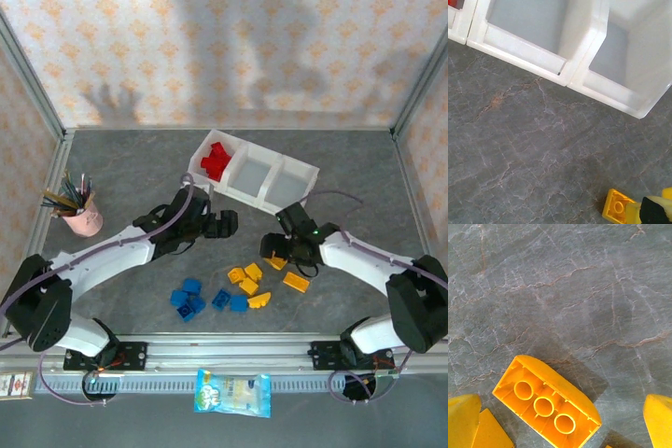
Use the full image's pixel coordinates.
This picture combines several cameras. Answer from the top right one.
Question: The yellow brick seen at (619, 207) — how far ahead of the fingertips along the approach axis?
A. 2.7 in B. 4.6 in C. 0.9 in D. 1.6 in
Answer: B.

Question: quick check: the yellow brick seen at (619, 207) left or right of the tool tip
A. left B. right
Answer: B.

